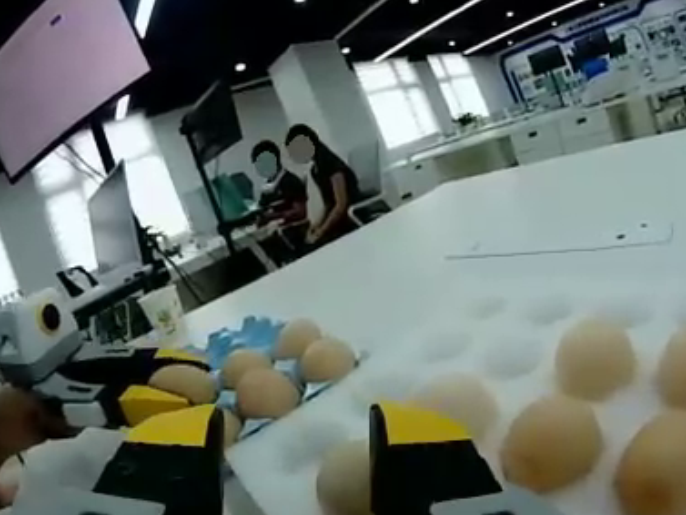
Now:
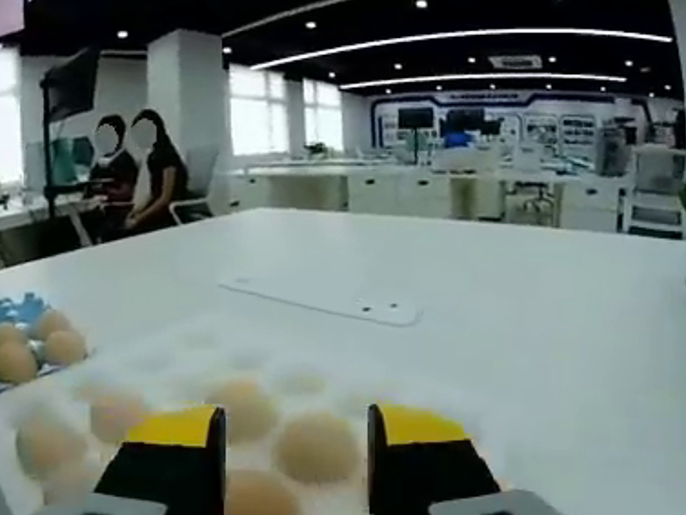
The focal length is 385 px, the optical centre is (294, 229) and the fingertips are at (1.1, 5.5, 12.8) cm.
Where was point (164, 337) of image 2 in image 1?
[438, 319]
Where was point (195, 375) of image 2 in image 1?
[504, 344]
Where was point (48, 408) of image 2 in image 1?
[336, 435]
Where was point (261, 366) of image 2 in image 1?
[568, 314]
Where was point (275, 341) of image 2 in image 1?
[558, 289]
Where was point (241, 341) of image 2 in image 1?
[525, 298]
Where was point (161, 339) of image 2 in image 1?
[435, 322]
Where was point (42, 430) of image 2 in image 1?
[340, 463]
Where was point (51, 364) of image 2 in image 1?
[317, 383]
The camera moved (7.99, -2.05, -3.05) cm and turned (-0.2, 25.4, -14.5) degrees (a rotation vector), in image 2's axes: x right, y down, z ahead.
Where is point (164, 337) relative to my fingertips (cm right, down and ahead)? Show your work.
Same point in image 1: (438, 319)
Lens distortion: too large to triangulate
Depth by eye: about 31.3 cm
Right of the camera: about -11.4 cm
Down from the camera: about 9.5 cm
From the fingertips = (right, down, depth) - fingertips = (-11.4, 9.5, 31.3) - (1.1, 5.5, 12.8) = (-12.5, 4.0, 18.5) cm
Between the fingers? no
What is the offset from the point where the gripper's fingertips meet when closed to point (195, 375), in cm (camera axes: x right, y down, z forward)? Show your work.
Same point in image 1: (504, 344)
Lens distortion: too large to triangulate
Depth by eye: about 25.3 cm
Right of the camera: about -7.0 cm
Down from the camera: about 10.4 cm
From the fingertips = (right, down, depth) - fingertips = (-7.0, 10.4, 25.3) - (1.1, 5.5, 12.8) = (-8.1, 4.9, 12.5) cm
Between the fingers? no
